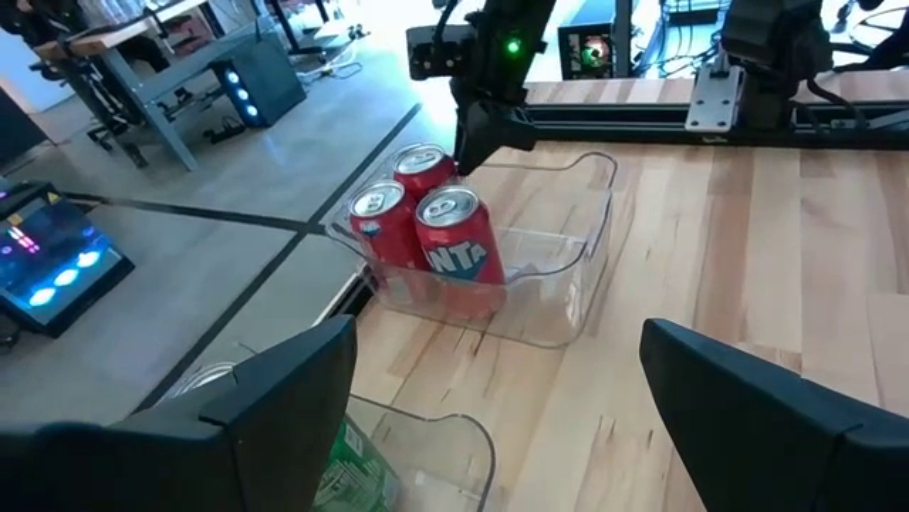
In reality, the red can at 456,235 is 61 mm wide.
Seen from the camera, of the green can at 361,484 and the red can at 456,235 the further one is the red can.
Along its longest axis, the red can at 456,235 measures 122 mm.
